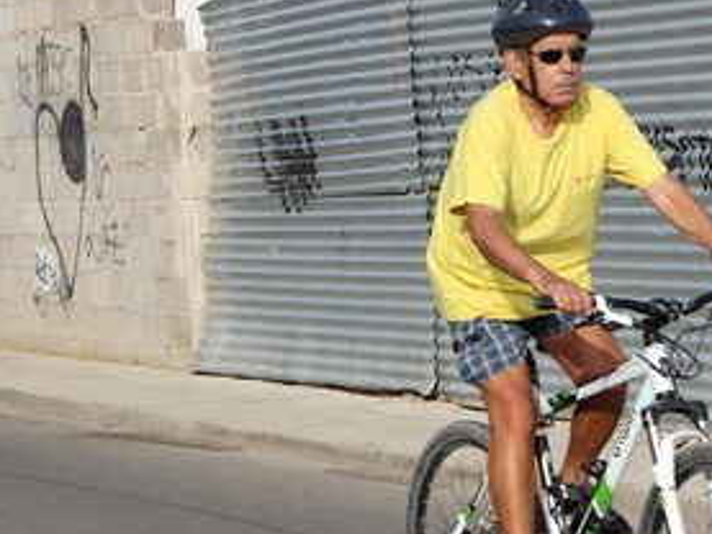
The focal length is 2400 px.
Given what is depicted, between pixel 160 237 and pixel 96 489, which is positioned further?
pixel 160 237

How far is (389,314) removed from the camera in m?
14.9

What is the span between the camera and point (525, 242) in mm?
6979

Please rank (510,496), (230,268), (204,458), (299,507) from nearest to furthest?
(510,496)
(299,507)
(204,458)
(230,268)

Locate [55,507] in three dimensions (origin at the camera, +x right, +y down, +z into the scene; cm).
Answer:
(-146, 117, 1164)

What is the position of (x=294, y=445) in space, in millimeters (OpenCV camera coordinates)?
(-343, 992, 13304)

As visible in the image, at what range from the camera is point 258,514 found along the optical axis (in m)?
11.1

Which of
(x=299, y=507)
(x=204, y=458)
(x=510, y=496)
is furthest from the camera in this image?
(x=204, y=458)

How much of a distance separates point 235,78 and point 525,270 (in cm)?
1032

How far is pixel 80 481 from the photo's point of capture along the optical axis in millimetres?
12566

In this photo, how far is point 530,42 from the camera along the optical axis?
6777 mm

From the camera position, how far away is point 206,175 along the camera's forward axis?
56.2 feet

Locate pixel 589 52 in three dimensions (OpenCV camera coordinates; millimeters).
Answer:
(1249, -1146, 12786)

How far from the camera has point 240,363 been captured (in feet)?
54.2

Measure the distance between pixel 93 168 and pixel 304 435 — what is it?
551 cm

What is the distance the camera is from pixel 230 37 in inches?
658

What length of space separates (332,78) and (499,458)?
342 inches

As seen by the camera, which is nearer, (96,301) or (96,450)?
(96,450)

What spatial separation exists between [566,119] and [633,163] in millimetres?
233

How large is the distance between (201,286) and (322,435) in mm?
4043

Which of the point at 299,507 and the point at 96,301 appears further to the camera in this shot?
the point at 96,301

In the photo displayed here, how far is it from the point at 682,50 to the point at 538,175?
217 inches

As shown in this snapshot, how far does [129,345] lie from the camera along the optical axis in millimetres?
18052
